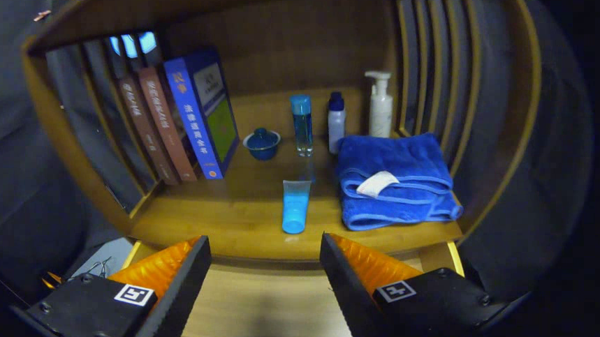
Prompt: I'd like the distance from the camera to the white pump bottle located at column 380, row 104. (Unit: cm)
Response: 39.9 centimetres

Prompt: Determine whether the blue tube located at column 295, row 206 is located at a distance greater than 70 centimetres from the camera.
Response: nope

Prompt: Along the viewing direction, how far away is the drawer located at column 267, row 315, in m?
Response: 0.301 metres

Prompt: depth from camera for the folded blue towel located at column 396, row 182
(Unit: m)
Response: 0.283 metres

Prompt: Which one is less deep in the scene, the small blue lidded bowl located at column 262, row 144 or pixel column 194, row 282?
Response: pixel column 194, row 282

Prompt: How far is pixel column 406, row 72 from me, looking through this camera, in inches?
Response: 16.3 inches

